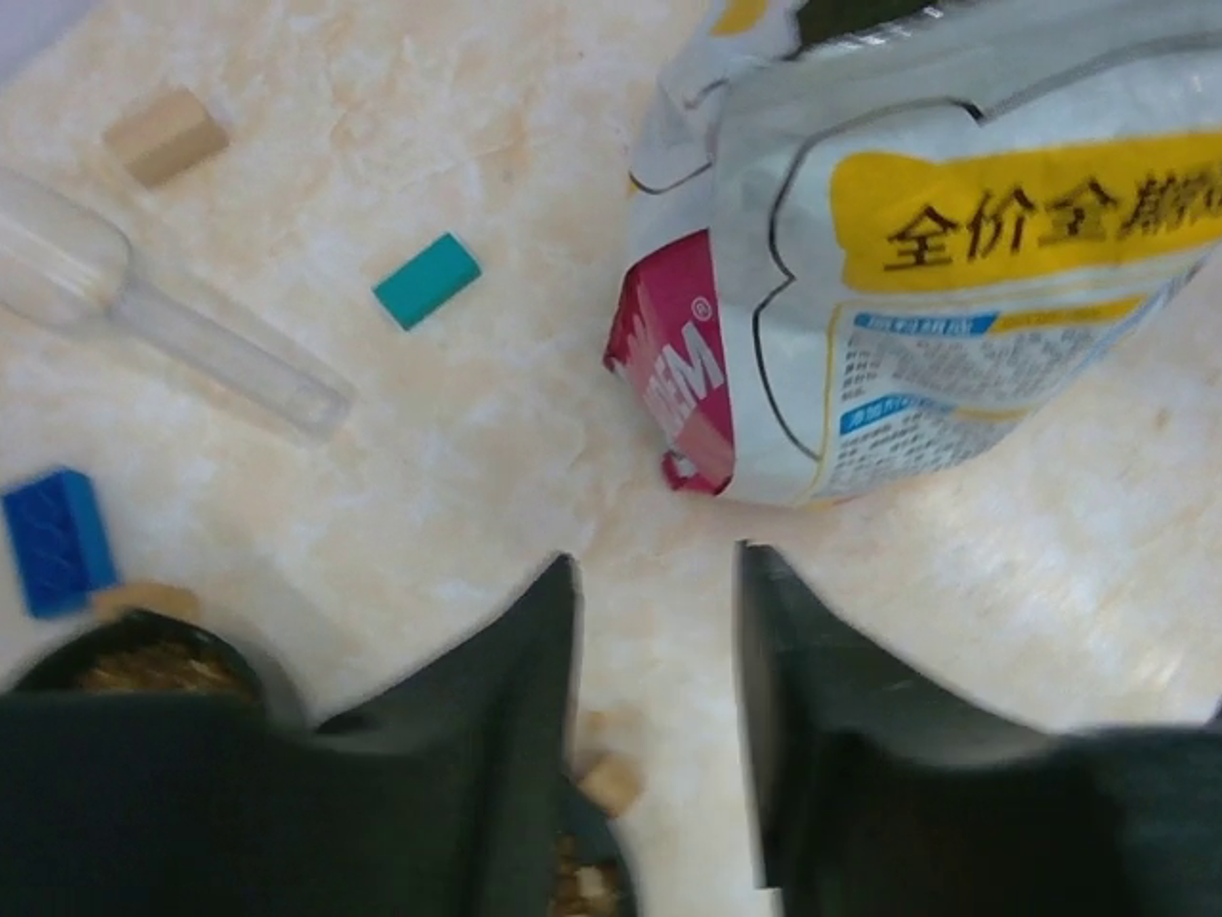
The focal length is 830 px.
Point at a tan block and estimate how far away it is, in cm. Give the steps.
Pixel: (167, 138)
Edges: (122, 164), (207, 113)
Size in pixels = sqrt((207 - 122)**2 + (164 - 113)**2) = 99 px
Physical size ~ 5.1 cm
Depth = focal length * physical size / size in pixels = 830 * 5.1 / 99 = 42.8 cm
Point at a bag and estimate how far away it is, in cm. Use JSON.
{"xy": [948, 180], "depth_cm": 16.3}
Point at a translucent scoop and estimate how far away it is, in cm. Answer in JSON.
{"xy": [20, 243], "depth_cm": 38.5}
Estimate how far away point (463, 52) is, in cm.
46.6
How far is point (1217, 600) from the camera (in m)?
0.388
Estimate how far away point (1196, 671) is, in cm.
38.0
